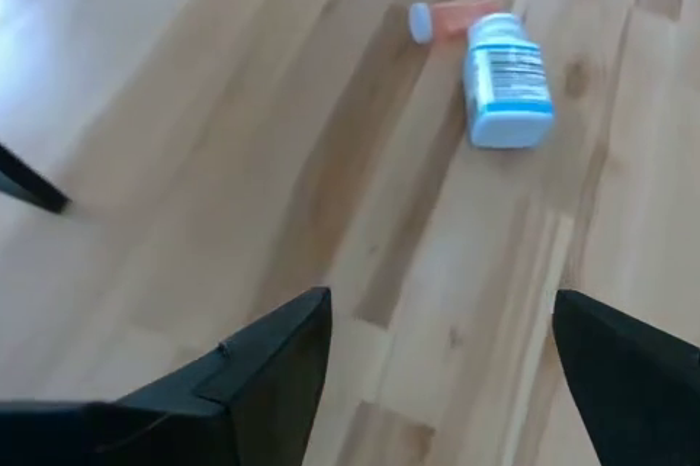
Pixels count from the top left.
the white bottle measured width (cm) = 5
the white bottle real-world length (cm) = 9
